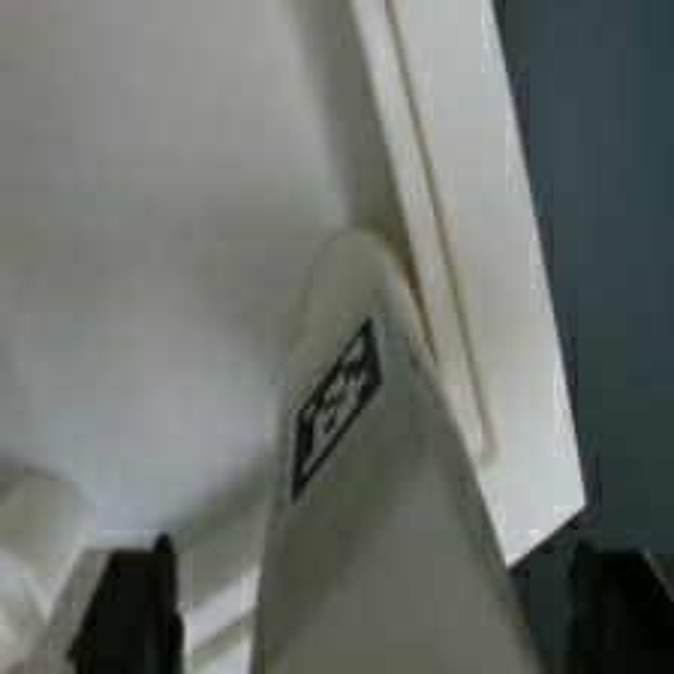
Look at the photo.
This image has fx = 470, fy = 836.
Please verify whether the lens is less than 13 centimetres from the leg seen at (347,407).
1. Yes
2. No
1. Yes
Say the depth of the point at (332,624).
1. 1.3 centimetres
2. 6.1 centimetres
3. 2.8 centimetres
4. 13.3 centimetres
2. 6.1 centimetres
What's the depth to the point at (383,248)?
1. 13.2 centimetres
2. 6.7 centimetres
1. 13.2 centimetres
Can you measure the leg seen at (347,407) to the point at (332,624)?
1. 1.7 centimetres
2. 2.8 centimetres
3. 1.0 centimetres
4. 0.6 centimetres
2. 2.8 centimetres
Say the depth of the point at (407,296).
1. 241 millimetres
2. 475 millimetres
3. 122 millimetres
3. 122 millimetres
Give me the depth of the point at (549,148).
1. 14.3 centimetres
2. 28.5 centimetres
1. 14.3 centimetres
